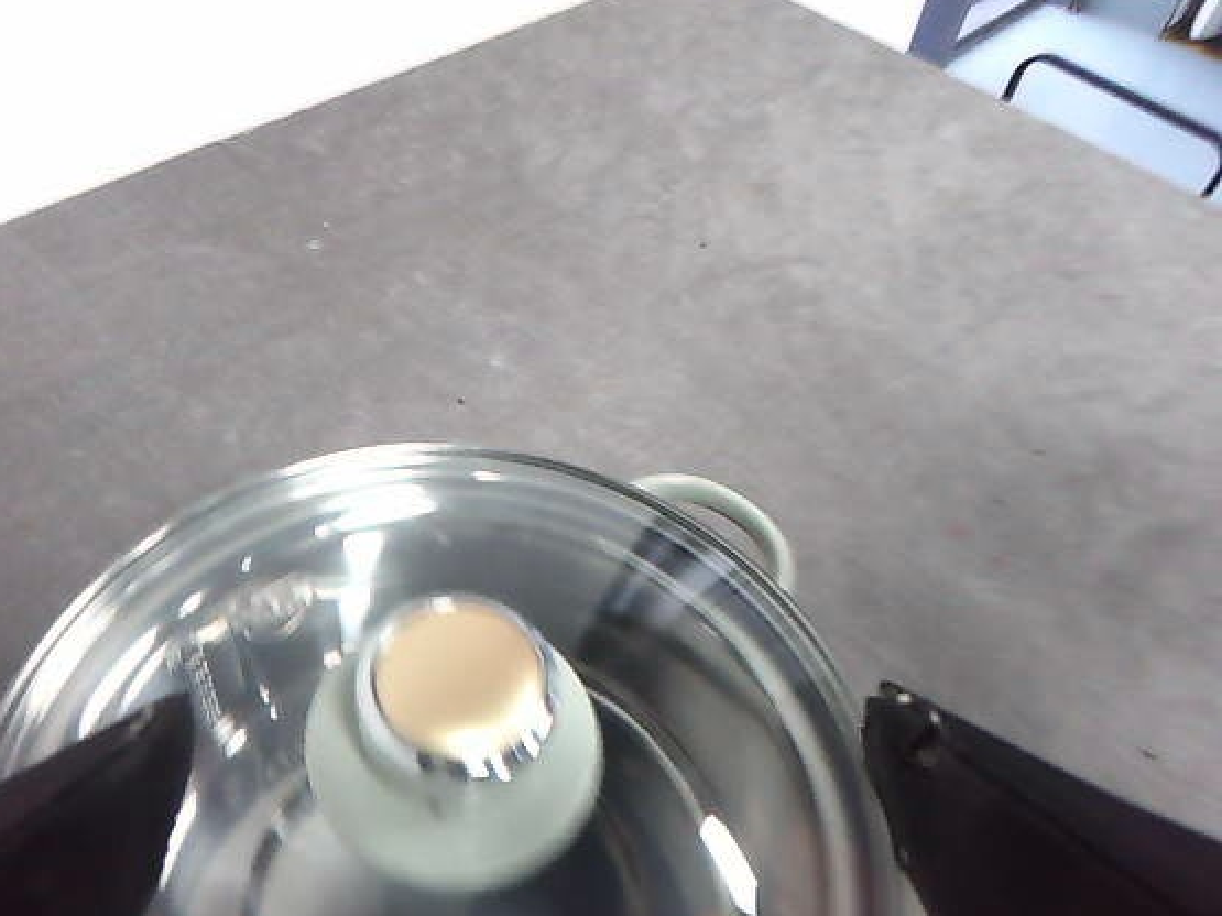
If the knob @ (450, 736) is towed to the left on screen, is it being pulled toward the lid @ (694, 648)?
No
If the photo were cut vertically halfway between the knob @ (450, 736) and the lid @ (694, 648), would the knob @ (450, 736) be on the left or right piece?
Left
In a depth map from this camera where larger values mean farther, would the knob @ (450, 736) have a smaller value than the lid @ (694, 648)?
Yes
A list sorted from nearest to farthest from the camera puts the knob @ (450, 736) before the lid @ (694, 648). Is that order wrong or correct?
Correct
